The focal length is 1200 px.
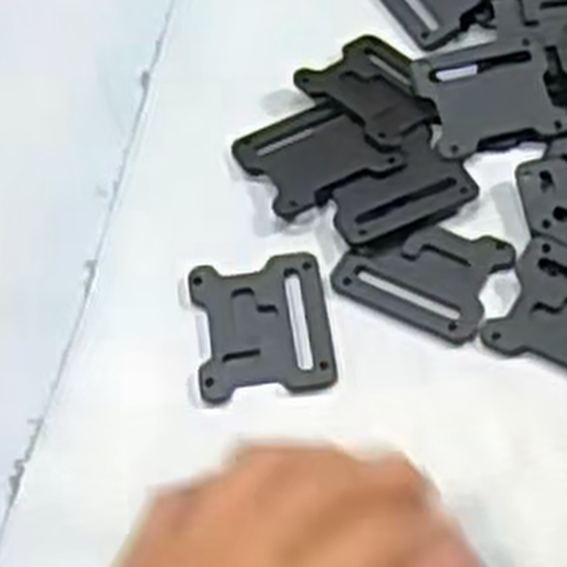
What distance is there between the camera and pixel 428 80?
44.6 centimetres

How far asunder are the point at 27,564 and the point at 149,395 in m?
0.06

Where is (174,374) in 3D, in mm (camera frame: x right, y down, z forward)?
(-35, 29, 387)

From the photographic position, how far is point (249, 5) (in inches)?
18.99

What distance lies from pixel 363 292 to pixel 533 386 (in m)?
0.07

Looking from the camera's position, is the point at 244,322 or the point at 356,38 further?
the point at 356,38

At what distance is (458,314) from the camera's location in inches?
15.48

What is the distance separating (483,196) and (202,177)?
0.10m

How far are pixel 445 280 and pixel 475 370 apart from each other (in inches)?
1.38

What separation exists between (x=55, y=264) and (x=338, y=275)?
0.316ft

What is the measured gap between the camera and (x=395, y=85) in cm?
44.5

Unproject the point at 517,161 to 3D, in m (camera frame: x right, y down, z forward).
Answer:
(0.083, -0.043, 0.422)

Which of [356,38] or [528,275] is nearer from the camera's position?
[528,275]

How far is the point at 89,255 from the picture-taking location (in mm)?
416

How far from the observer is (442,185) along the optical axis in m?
0.42

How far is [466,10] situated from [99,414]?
0.21m

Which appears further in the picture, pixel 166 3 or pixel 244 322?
pixel 166 3

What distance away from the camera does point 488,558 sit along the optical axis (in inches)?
13.58

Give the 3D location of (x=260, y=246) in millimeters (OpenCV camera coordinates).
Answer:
(-8, -13, 414)

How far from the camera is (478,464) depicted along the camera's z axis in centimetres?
36.4

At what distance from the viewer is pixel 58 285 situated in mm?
410
